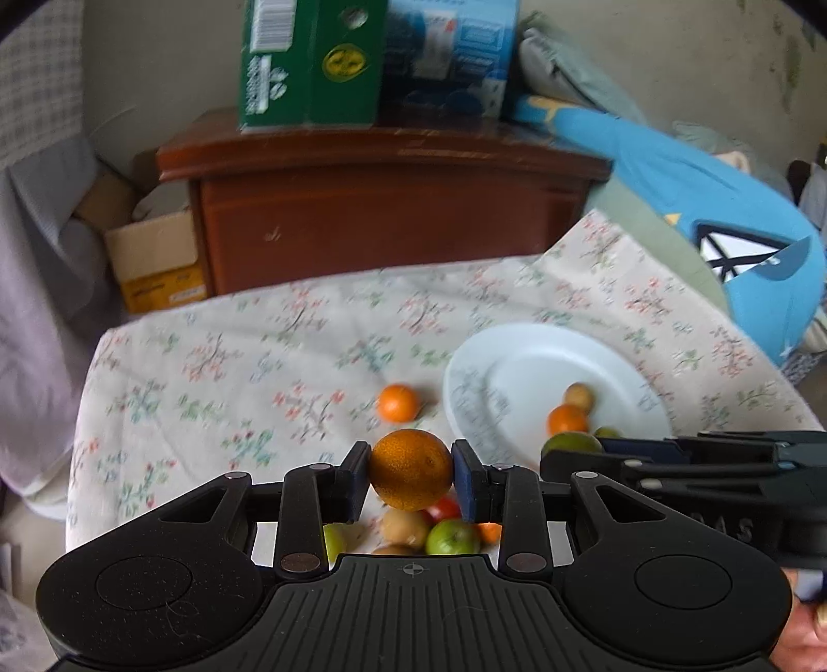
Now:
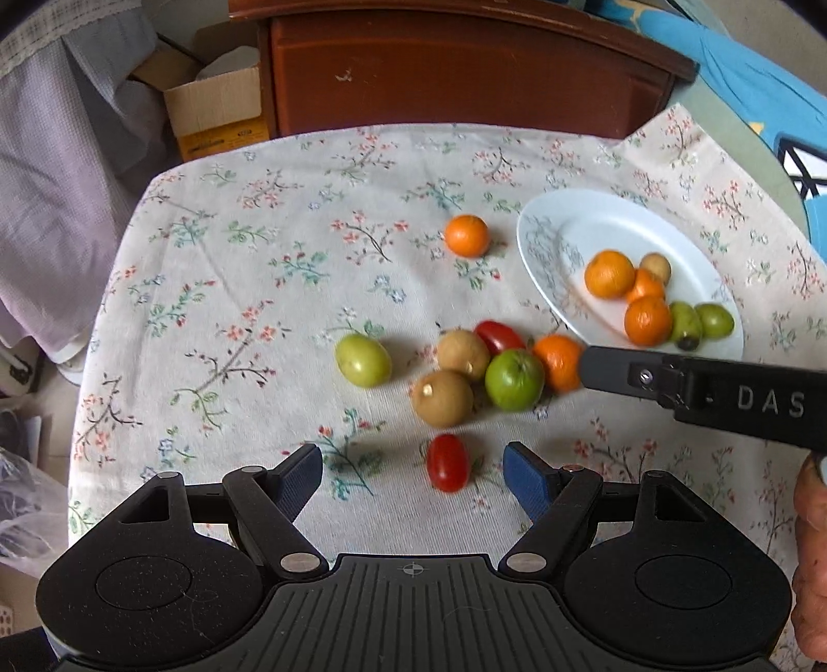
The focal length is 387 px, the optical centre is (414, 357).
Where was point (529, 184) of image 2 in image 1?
[454, 327]
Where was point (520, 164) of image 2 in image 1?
[446, 306]
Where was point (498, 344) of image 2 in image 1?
[435, 512]
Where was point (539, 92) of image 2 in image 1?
[459, 225]
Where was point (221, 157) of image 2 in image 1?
[163, 318]
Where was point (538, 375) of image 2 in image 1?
[472, 538]
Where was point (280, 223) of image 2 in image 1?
[226, 397]
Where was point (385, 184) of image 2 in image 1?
[318, 348]
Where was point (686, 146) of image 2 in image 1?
[605, 249]
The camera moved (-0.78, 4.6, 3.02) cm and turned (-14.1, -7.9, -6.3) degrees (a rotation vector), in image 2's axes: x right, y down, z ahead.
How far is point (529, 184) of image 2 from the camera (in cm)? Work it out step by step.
Match in image 1: (454, 327)
Lens distortion: too large to triangulate
Depth ≈ 31.2 cm
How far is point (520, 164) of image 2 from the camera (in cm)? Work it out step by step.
Match in image 1: (446, 306)
Lens distortion: too large to triangulate
Depth ≈ 31.8 cm
